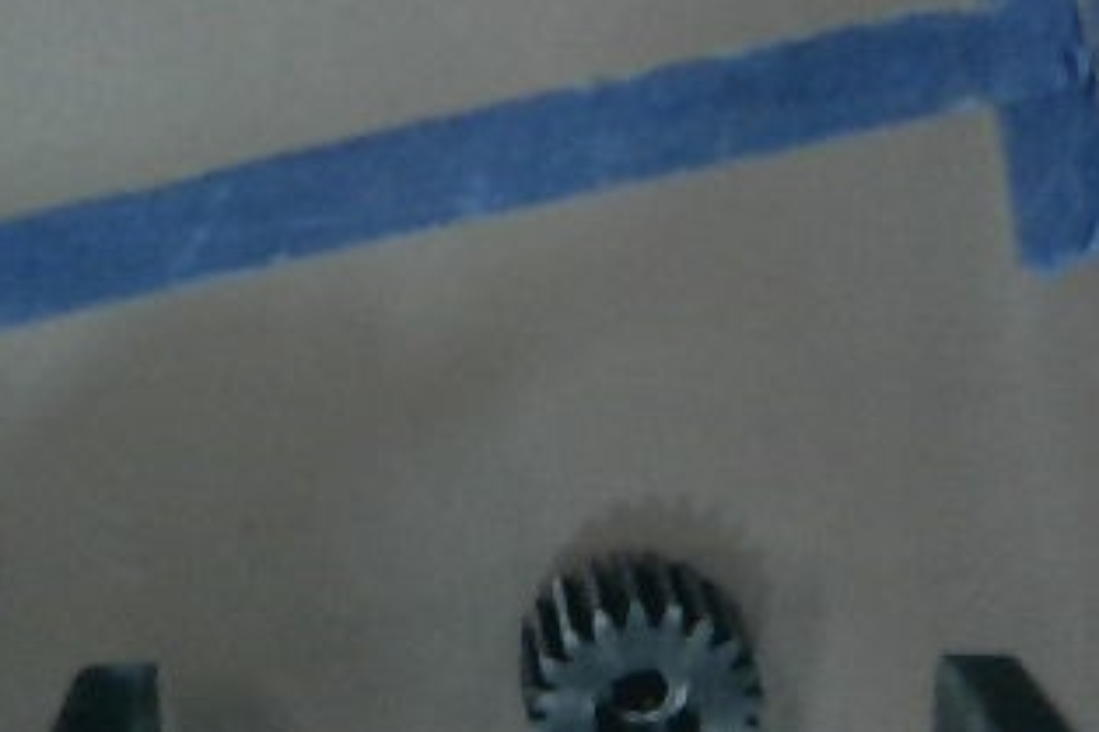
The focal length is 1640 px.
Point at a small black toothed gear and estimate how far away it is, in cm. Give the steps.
Position in the image: (642, 695)
Edge pixels: (531, 716), (747, 644)
Size in the image = √((747 - 531)² + (716 - 644)²) = 228 px
True size ≈ 2.3 cm
Depth = focal length · true size / size in the image = 1640 · 2.3 / 228 = 16.5 cm
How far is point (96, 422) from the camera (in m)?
0.161
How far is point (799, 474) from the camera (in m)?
0.165
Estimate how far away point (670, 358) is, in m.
0.161
